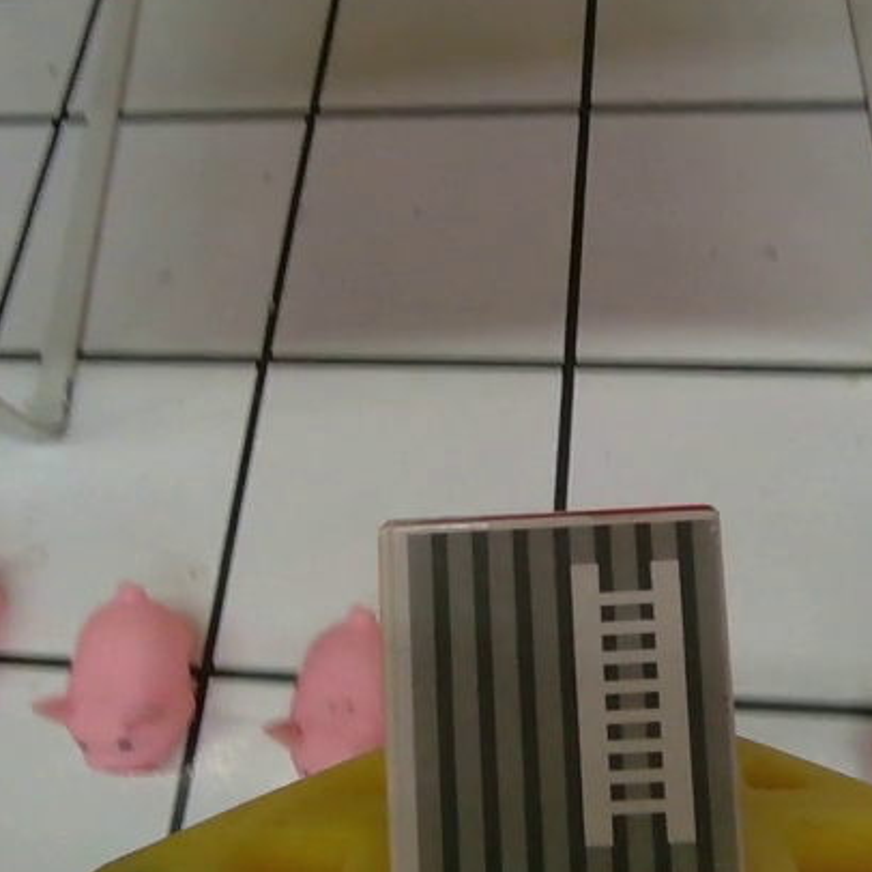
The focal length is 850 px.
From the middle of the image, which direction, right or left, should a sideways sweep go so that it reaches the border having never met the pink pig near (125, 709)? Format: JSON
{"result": "right"}

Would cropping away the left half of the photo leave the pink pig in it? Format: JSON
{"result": "no"}

